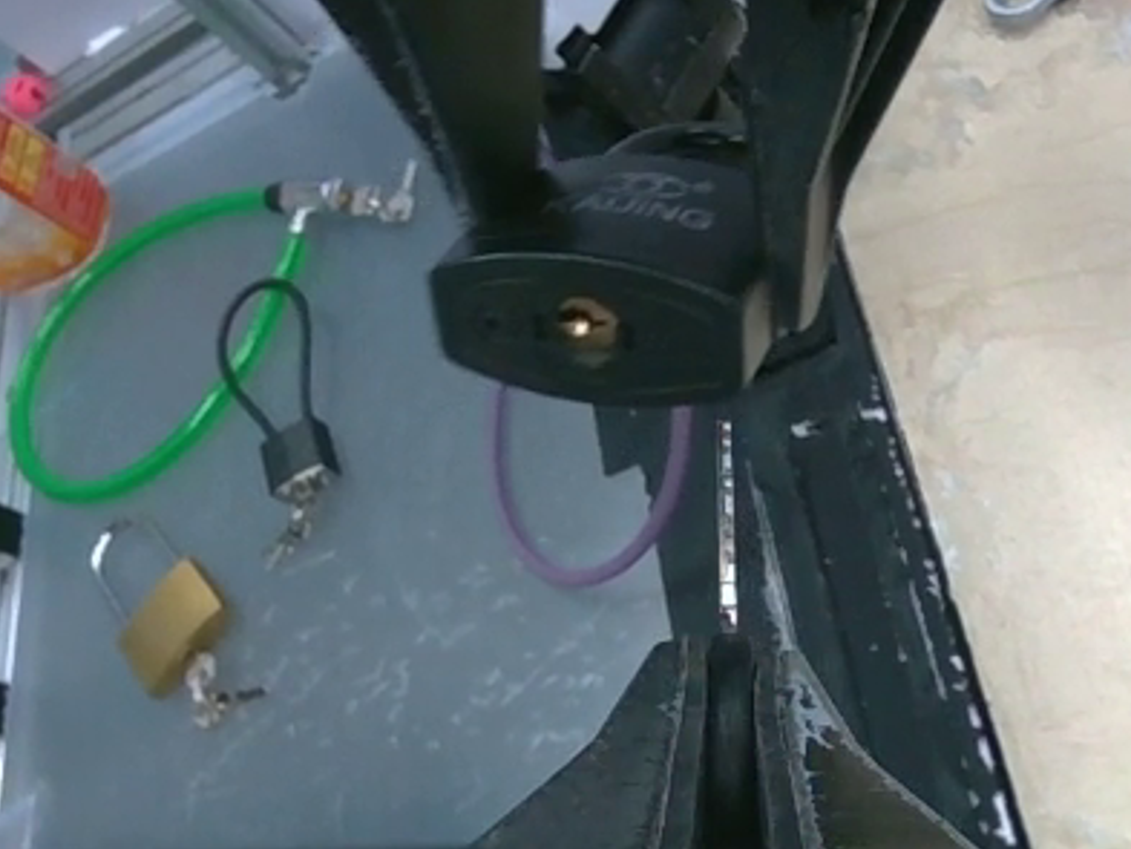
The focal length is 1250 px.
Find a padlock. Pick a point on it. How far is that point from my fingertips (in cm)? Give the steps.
Where the fingertips would meet: pixel (737, 684), depth ≈ 14.8 cm
Padlock: pixel (176, 620), depth ≈ 61.4 cm
Ahead = object depth - fingertip depth = 61.4 - 14.8 = 46.6 cm
Right of the fingertips ≈ -28.3 cm
Down from the fingertips ≈ 5.1 cm
Total distance = sqrt(ahead^2 + right^2 + down^2) = sqrt(46.6^2 + (-28.3)^2 + 5.1^2) = 54.8 cm
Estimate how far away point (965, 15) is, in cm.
57.3
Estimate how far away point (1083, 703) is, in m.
0.432
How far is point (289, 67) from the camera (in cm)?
77.2
